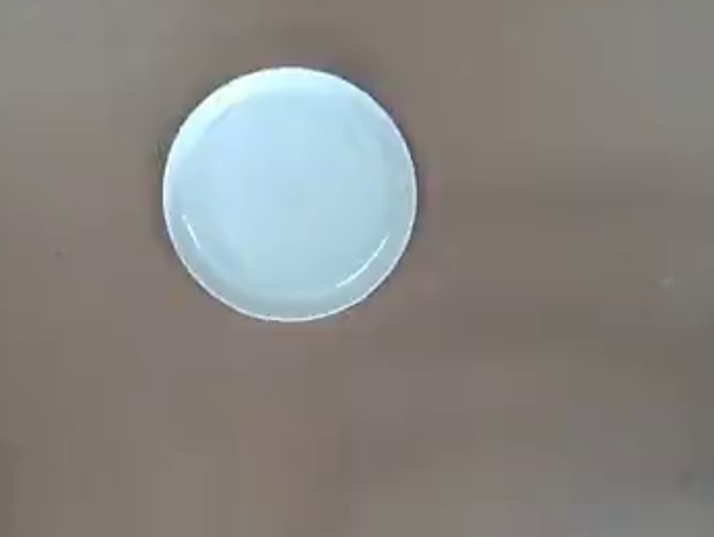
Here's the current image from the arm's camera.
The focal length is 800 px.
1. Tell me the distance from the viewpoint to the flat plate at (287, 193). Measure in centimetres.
59 cm
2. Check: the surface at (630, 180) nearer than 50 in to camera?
yep
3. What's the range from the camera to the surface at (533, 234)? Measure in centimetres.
62 cm
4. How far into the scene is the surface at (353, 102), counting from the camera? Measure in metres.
0.58 m
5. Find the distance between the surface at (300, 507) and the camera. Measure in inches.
26 in
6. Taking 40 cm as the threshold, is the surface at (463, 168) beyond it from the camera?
yep
